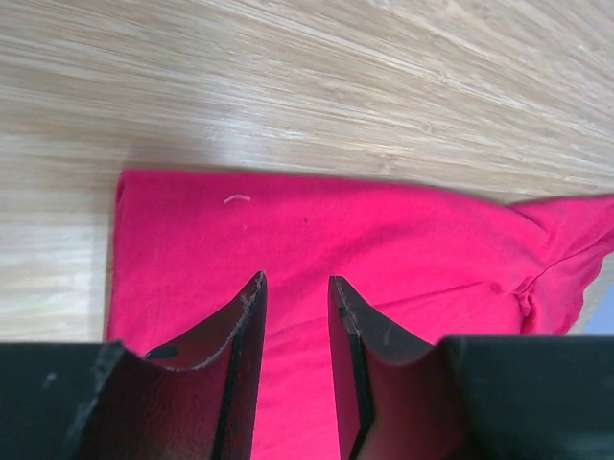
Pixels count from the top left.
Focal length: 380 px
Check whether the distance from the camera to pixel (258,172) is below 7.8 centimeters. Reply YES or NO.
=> NO
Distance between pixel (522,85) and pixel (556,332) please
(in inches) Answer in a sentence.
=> The distance of pixel (522,85) from pixel (556,332) is about 16.4 inches.
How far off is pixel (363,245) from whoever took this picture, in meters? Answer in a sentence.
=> The range from the camera to pixel (363,245) is 0.241 meters.
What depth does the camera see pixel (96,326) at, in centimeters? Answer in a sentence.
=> In this image, the depth of pixel (96,326) is roughly 17.2 centimeters.
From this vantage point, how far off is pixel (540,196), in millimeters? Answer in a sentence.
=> From the lens, pixel (540,196) is about 347 millimeters away.
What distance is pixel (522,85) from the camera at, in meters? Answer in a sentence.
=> The range from the camera to pixel (522,85) is 0.260 meters.
